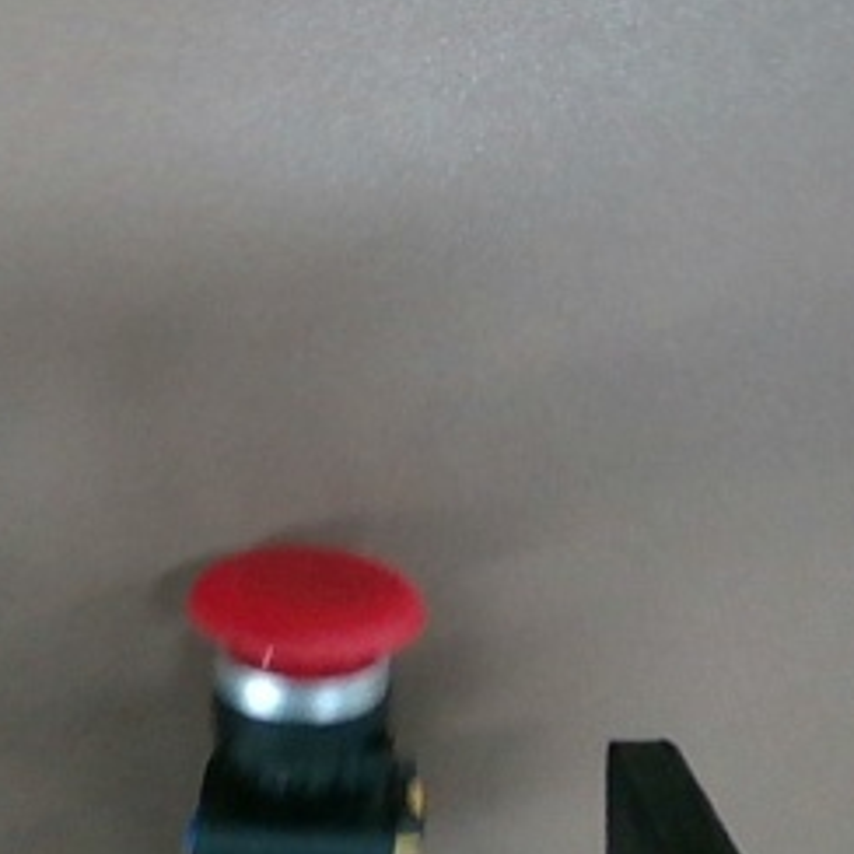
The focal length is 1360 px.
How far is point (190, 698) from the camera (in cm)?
25.0
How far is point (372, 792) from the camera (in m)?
0.231
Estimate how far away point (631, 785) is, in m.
0.137
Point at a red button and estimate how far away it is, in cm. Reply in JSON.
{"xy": [299, 778], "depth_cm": 22.9}
